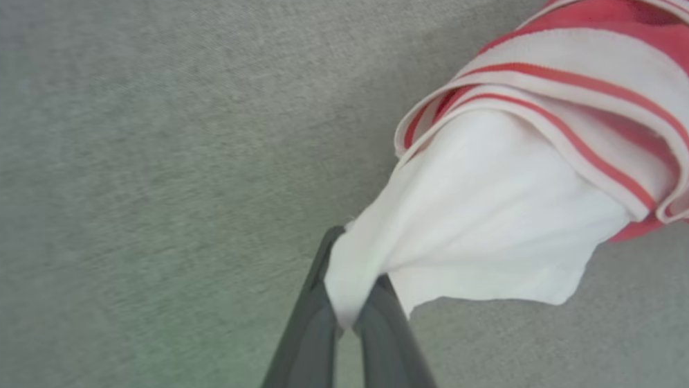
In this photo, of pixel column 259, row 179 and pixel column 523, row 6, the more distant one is pixel column 523, row 6.
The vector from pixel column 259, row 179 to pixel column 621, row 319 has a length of 205 millimetres.
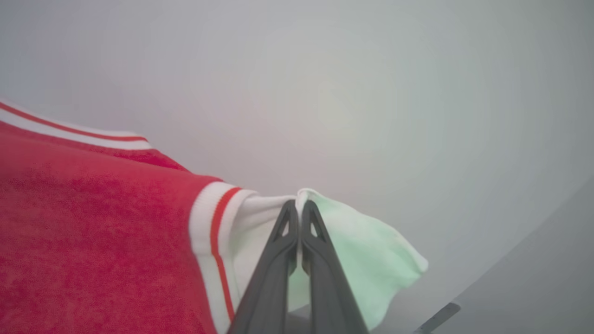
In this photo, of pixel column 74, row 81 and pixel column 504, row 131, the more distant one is pixel column 504, row 131.
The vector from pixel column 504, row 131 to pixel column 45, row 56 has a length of 450 millimetres.
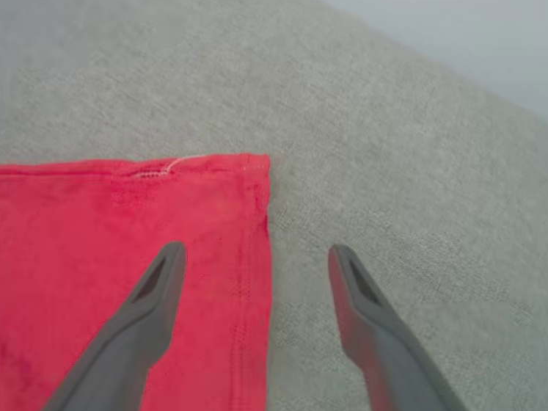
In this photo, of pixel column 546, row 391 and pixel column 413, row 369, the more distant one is pixel column 546, row 391.
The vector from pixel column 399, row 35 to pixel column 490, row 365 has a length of 314 millimetres.
